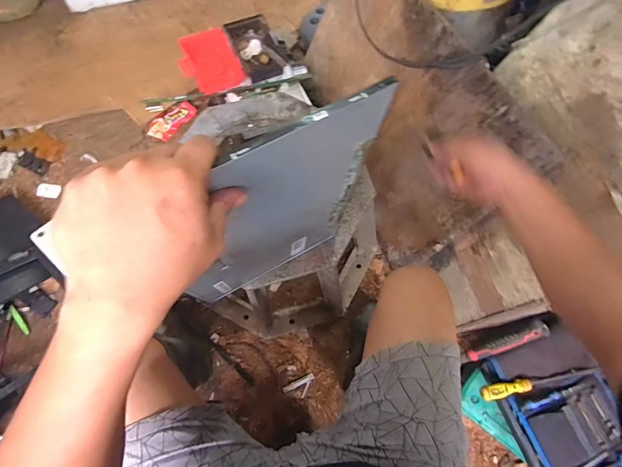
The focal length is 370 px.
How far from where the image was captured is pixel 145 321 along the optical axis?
214 mm

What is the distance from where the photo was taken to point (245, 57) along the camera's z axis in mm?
1101

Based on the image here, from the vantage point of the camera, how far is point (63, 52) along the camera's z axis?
3.897ft

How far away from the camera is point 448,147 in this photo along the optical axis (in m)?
0.521

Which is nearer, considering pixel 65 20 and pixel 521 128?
pixel 521 128

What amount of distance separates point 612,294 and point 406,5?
72.1cm

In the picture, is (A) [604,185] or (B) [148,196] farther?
(A) [604,185]

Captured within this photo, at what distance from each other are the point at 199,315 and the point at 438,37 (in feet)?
2.795

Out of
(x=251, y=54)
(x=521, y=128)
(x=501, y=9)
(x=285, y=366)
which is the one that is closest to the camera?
(x=521, y=128)

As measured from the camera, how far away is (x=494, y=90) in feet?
2.268

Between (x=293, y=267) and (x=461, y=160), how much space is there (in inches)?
12.83

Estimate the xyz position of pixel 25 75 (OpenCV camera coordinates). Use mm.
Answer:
(-889, -492, 1161)

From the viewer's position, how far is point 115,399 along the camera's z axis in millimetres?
223

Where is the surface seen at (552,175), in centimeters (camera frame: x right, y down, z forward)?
(42.3, -10.1, 65.3)

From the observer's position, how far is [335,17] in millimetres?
1011

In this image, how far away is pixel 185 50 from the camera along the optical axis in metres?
1.065

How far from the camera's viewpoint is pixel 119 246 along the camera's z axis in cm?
20.8

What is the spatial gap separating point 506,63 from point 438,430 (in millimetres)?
714

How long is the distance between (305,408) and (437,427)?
1.643 ft

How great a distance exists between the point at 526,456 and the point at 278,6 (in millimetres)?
1533

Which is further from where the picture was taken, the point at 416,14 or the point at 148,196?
the point at 416,14

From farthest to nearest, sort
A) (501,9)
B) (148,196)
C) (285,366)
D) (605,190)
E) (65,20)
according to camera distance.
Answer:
1. (65,20)
2. (285,366)
3. (501,9)
4. (605,190)
5. (148,196)

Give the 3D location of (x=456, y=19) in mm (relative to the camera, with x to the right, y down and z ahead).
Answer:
(310, -456, 794)
